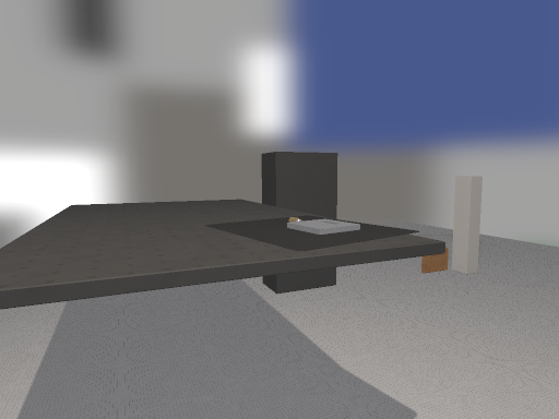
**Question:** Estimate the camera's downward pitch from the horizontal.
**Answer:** 6°

